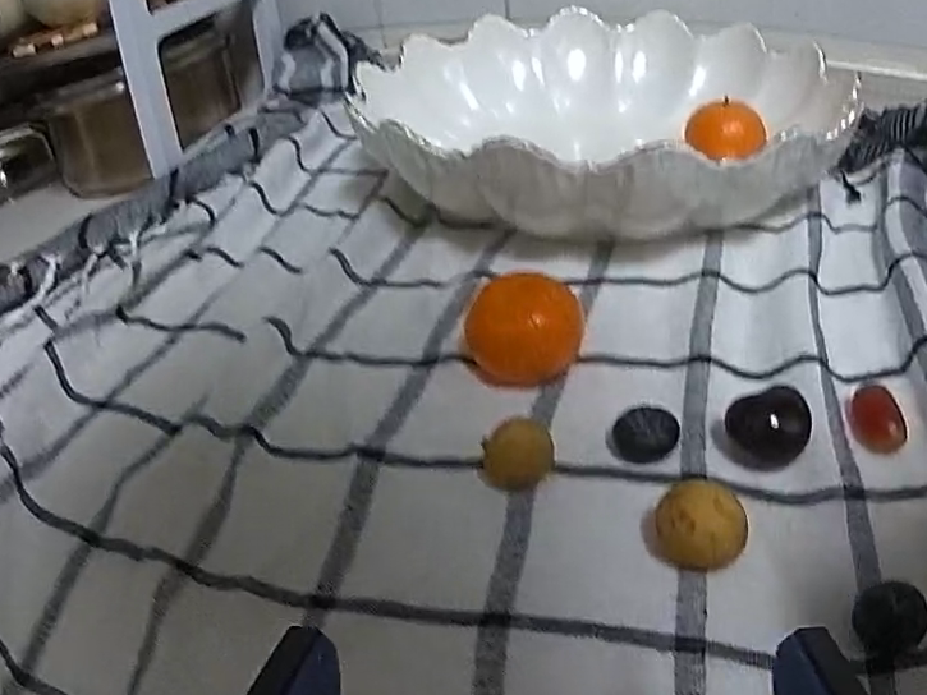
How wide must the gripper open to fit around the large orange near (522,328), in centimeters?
It measures about 4.4cm.
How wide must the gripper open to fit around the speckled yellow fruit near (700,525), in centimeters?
It measures about 2.8cm.
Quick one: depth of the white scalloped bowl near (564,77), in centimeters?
It's about 49.7cm away.
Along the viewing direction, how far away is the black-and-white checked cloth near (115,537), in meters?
Its depth is about 0.244m.
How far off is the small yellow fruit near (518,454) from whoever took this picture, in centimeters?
24.9cm, roughly.
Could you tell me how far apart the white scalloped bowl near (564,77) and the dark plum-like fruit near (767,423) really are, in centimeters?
Looks like 35.2cm.
